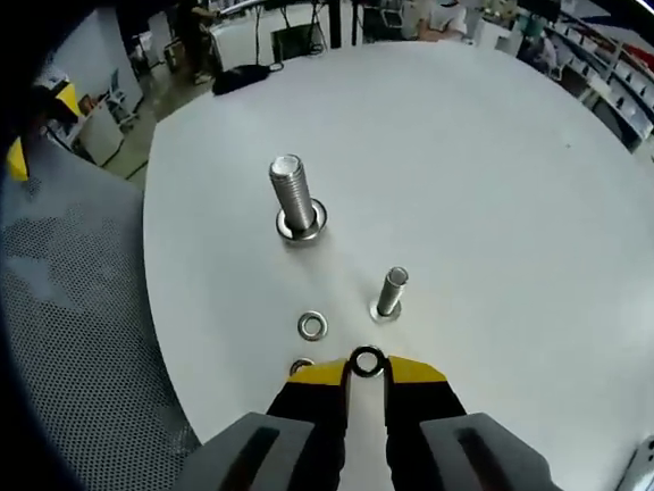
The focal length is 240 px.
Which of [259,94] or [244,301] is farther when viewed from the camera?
[259,94]

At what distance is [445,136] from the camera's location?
234 millimetres

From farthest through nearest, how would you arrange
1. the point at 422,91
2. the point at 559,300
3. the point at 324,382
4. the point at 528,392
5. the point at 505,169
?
the point at 422,91
the point at 505,169
the point at 559,300
the point at 528,392
the point at 324,382

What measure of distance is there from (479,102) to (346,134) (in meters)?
0.25

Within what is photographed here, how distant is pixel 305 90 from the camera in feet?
1.03

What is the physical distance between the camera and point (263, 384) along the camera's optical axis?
13.7cm

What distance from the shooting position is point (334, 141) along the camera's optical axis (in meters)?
0.24

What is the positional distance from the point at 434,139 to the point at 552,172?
7.11 inches

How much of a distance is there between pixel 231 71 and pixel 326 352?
473 mm

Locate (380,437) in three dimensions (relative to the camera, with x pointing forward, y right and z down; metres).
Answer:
(0.112, 0.030, 0.120)

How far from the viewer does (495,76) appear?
36.0 cm

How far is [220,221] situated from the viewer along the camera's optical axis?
20.5 centimetres

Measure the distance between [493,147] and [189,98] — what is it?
341.5 centimetres

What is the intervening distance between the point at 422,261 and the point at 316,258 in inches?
3.10

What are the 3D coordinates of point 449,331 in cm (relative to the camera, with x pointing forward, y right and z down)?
(14.0, 8.1, 5.8)

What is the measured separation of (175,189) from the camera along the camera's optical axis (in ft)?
0.78

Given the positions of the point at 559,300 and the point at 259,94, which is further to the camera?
the point at 259,94

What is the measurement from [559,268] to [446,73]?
41.8cm

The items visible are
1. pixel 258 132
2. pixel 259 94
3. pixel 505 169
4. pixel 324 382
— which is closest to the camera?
pixel 324 382

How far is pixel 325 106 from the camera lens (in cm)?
28.1

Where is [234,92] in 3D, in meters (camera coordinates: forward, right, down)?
(0.351, -0.177, -0.277)

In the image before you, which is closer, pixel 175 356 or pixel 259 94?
pixel 175 356

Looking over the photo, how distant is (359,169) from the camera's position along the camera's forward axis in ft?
0.71
